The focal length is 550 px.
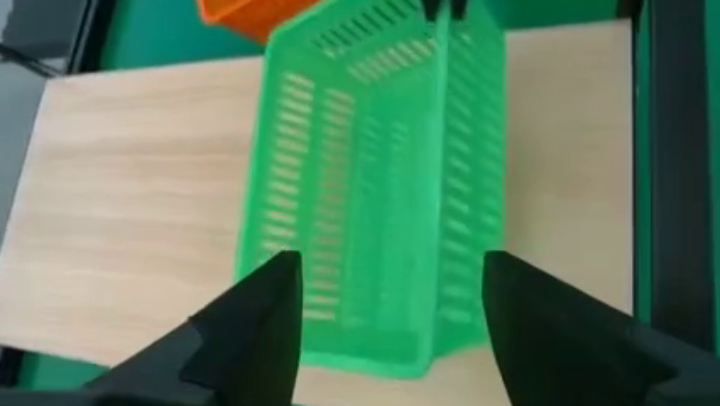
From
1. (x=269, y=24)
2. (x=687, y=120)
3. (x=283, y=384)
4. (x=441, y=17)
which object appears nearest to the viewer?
(x=283, y=384)

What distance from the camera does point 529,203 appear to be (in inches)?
10.21

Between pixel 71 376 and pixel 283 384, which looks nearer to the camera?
pixel 283 384

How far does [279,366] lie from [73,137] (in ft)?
1.200

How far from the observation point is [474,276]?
0.184 m

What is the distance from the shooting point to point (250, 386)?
0.231ft

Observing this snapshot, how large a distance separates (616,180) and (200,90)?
0.251 meters

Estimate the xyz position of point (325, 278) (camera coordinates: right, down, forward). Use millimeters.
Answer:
(-16, 35, 258)

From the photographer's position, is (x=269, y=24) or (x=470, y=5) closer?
(x=470, y=5)

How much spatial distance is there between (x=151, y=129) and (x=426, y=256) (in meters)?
0.260

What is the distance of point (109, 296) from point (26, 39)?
1.884m

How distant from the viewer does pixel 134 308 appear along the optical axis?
1.062 feet

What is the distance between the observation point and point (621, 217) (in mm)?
243

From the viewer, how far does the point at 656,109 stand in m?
0.114

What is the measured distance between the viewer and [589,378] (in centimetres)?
6.9

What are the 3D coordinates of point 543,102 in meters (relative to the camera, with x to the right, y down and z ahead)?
(0.089, -0.049, 0.269)

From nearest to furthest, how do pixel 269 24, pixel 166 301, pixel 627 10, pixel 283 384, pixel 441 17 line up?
pixel 283 384 → pixel 441 17 → pixel 627 10 → pixel 166 301 → pixel 269 24

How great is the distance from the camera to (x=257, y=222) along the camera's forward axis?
0.234 meters

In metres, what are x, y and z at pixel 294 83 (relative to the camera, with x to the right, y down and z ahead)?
(-0.031, -0.056, 0.254)

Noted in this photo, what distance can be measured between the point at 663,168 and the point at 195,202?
0.889ft

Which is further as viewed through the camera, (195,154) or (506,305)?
(195,154)

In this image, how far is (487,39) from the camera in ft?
0.677
